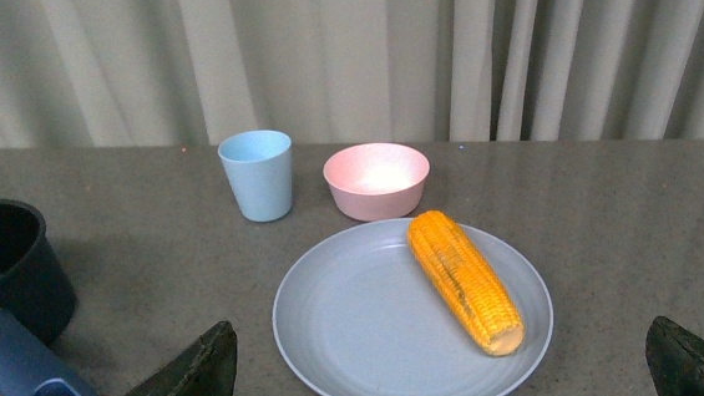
In the gripper's forward direction, the gap from the tips to the plate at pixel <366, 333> measures 9 inches.
In the gripper's forward direction, the gap from the tips to the corn measures 10 inches.
In the gripper's forward direction, the gap from the tips to the cup at pixel <262, 174> measures 15 inches.
In the plane perpendicular to the gripper's axis, the tool must move to align with the plate by 1 inch to the left and 8 inches down.
To bring the tool in line with the corn, nudge it right.
To center on the cup at pixel <262, 174>, the arm must translate left.
